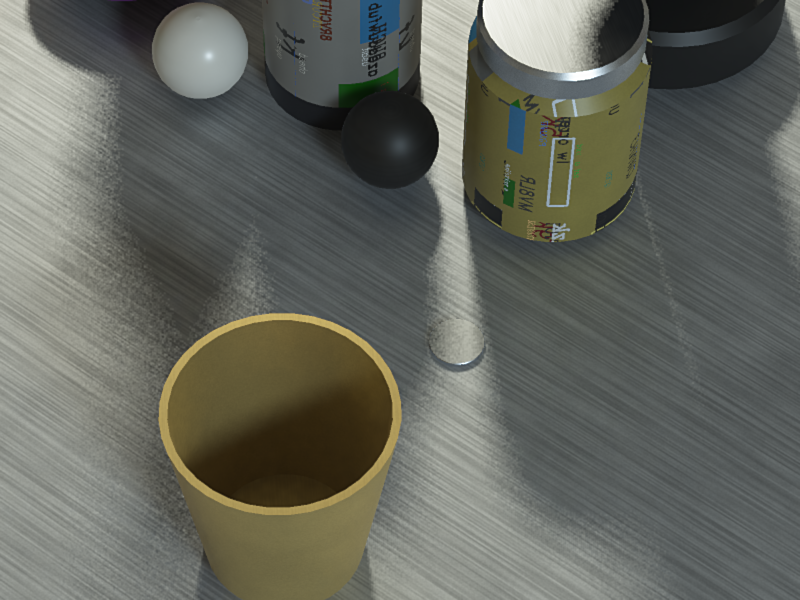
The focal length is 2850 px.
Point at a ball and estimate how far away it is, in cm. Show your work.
Pixel: (390, 139)
Endpoints: (341, 140), (438, 140)
Span in pixels = 438 − 341 = 97 px
True span ≈ 3.9 cm
Distance from the camera = focal length × true span ÷ span in pixels = 2850 × 3.9 ÷ 97 = 114.6 cm
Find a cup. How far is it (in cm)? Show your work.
Pixel: (281, 448)
Endpoints: (169, 456), (391, 456)
Span in pixels = 391 − 169 = 222 px
True span ≈ 7.7 cm
Distance from the camera = focal length × true span ÷ span in pixels = 2850 × 7.7 ÷ 222 = 98.9 cm
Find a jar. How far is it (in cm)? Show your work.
Pixel: (555, 113)
Endpoints: (464, 114), (642, 123)
Span in pixels = √((642 − 464)² + (123 − 114)²) = 178 px
True span ≈ 7.0 cm
Distance from the camera = focal length × true span ÷ span in pixels = 2850 × 7.0 ÷ 178 = 112.1 cm
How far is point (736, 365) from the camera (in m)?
1.11
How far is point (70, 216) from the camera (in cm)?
115.2
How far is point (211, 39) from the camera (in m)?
1.16
